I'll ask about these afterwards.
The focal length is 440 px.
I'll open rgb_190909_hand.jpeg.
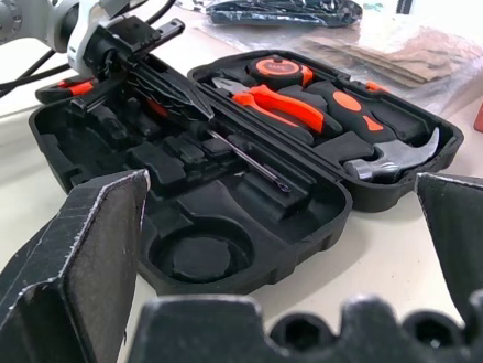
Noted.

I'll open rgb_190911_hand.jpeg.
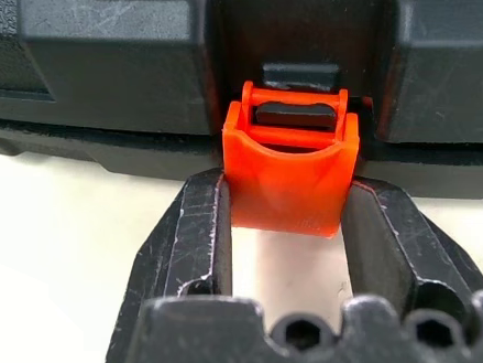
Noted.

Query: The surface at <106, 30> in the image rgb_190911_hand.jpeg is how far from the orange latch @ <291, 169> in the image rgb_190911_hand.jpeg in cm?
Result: Roughly 4.3 centimeters
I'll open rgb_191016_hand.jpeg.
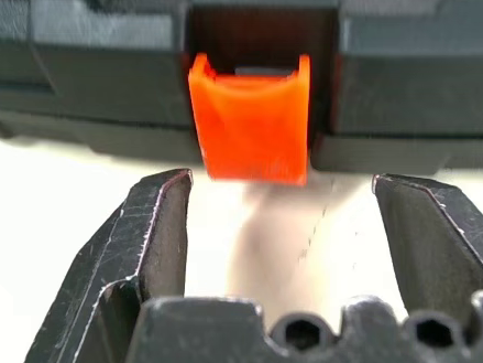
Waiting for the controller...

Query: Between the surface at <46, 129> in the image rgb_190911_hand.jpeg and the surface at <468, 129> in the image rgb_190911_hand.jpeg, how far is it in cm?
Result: Roughly 9.9 centimeters
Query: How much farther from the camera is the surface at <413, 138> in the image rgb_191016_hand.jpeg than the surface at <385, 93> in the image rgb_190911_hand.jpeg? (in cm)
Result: 3.0 centimeters
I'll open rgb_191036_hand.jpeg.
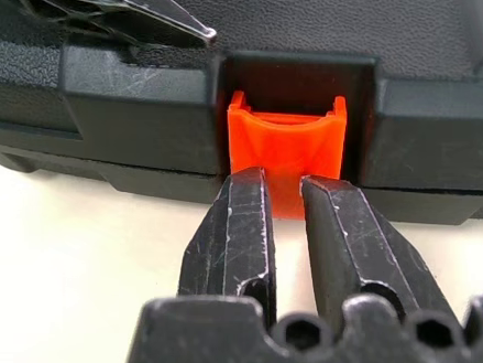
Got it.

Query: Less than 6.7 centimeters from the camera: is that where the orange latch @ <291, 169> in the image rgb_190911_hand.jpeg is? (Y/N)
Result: N
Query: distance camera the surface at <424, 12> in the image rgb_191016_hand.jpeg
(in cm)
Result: Roughly 8.8 centimeters
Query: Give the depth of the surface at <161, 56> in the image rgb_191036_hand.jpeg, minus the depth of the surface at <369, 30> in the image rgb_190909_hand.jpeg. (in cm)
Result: -49.2 centimeters
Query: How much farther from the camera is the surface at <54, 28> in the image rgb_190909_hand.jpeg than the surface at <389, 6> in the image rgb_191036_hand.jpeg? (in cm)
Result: 25.0 centimeters
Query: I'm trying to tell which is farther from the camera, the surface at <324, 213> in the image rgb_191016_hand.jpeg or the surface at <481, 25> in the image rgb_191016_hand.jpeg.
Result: The surface at <324, 213> in the image rgb_191016_hand.jpeg
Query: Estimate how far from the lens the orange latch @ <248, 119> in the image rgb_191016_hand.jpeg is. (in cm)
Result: Roughly 9.7 centimeters
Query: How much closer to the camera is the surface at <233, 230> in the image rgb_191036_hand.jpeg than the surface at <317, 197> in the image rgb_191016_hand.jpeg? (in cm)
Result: 6.5 centimeters
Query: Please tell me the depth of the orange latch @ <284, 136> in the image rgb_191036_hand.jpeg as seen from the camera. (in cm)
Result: Roughly 9.8 centimeters
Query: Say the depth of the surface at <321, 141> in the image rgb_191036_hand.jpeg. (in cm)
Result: Roughly 9.8 centimeters
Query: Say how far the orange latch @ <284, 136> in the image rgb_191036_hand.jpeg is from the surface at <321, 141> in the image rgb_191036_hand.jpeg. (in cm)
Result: Roughly 0.9 centimeters
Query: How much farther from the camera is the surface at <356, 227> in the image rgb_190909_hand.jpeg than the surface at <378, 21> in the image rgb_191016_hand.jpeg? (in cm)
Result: 21.0 centimeters
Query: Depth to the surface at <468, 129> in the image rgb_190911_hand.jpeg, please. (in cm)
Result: Roughly 8.2 centimeters
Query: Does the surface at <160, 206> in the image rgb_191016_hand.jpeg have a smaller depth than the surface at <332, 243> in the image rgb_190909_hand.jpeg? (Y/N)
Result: Y
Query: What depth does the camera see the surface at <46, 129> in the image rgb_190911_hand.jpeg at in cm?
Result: Roughly 11.2 centimeters
